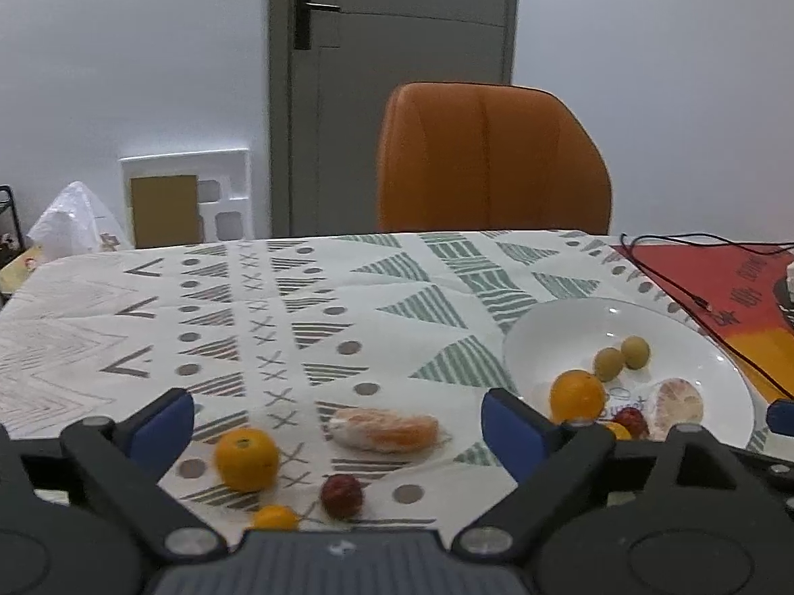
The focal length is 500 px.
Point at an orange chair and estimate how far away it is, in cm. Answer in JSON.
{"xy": [491, 163], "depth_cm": 87.3}
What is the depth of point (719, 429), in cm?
28.0
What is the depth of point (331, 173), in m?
1.80
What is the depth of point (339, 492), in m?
0.26
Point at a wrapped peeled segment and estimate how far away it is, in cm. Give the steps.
Location: (387, 431)
Edge pixels: (329, 426), (440, 437)
Apparent size = sqrt((440 - 329)^2 + (437 - 426)^2) = 112 px
Actual size: about 7.2 cm
Depth = focal length * actual size / apparent size = 500 * 7.2 / 112 = 32.1 cm
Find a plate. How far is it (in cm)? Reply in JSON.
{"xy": [562, 325], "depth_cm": 38.9}
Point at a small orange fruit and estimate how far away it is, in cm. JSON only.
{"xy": [277, 519], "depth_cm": 23.8}
